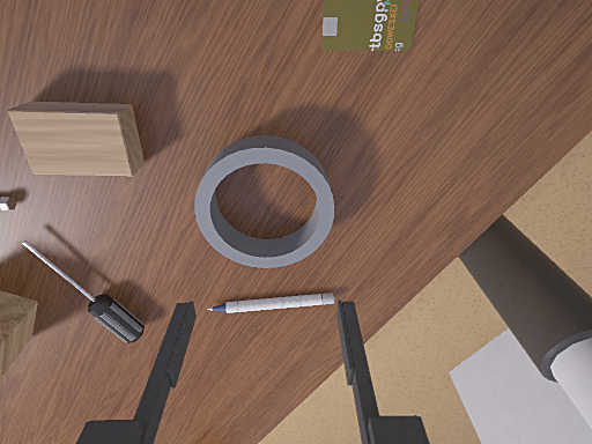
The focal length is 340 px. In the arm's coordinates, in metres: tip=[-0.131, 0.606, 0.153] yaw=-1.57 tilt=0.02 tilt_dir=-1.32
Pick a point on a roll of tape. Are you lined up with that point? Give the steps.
Roll of tape: pixel (259, 246)
Spot straight below the gripper: (272, 188)
Gap right in the image ≈ -0.011 m
Gap up in the image ≈ -0.046 m
Image right, in the arm's axes = (cos(yaw), sin(yaw)) = (cos(-1.57), sin(-1.57)) = (0.001, -1.000)
Image up, in the arm's axes = (-sin(yaw), cos(yaw)) = (1.000, 0.001)
Move = gap right × image right + gap up × image up = -0.011 × (0.001, -1.000) + (-0.046) × (1.000, 0.001) = (-0.046, 0.011) m
Goal = tip + move = (-0.131, 0.606) + (-0.046, 0.011) = (-0.177, 0.617) m
Length of the move = √((-0.046)² + 0.011²) = 0.047 m
Lined up (within 0.02 m)? 0.047 ≥ 0.02, so no
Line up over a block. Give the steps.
Block: pixel (79, 138)
Spot straight below the gripper: (272, 188)
Gap right in the image ≈ -0.114 m
Gap up in the image ≈ 0.045 m
Image right, in the arm's axes = (cos(yaw), sin(yaw)) = (cos(-1.57), sin(-1.57)) = (0.001, -1.000)
Image up, in the arm's axes = (-sin(yaw), cos(yaw)) = (1.000, 0.001)
Move = gap right × image right + gap up × image up = -0.114 × (0.001, -1.000) + 0.045 × (1.000, 0.001) = (0.045, 0.114) m
Goal = tip + move = (-0.131, 0.606) + (0.045, 0.114) = (-0.086, 0.720) m
Length of the move = √(0.045² + 0.114²) = 0.123 m
Lined up before moving (within 0.02 m)? 0.123 ≥ 0.02, so no
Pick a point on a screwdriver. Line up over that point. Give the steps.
Screwdriver: pixel (104, 308)
Spot straight below the gripper: (272, 188)
Gap right in the image ≈ -0.144 m
Gap up in the image ≈ -0.104 m
Image right, in the arm's axes = (cos(yaw), sin(yaw)) = (cos(-1.57), sin(-1.57)) = (0.001, -1.000)
Image up, in the arm's axes = (-sin(yaw), cos(yaw)) = (1.000, 0.001)
Move = gap right × image right + gap up × image up = -0.144 × (0.001, -1.000) + (-0.104) × (1.000, 0.001) = (-0.104, 0.144) m
Goal = tip + move = (-0.131, 0.606) + (-0.104, 0.144) = (-0.235, 0.750) m
Length of the move = √((-0.104)² + 0.144²) = 0.178 m
Lined up before moving (within 0.02 m)? 0.178 ≥ 0.02, so no
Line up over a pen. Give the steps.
Pen: pixel (275, 303)
Spot straight below the gripper: (272, 188)
Gap right in the image ≈ 0.001 m
Gap up in the image ≈ -0.111 m
Image right, in the arm's axes = (cos(yaw), sin(yaw)) = (cos(-1.57), sin(-1.57)) = (0.001, -1.000)
Image up, in the arm's axes = (-sin(yaw), cos(yaw)) = (1.000, 0.001)
Move = gap right × image right + gap up × image up = 0.001 × (0.001, -1.000) + (-0.111) × (1.000, 0.001) = (-0.111, -0.001) m
Goal = tip + move = (-0.131, 0.606) + (-0.111, -0.001) = (-0.242, 0.605) m
Length of the move = √((-0.111)² + (-0.001)²) = 0.111 m
Lined up before moving (within 0.02 m)? 0.111 ≥ 0.02, so no
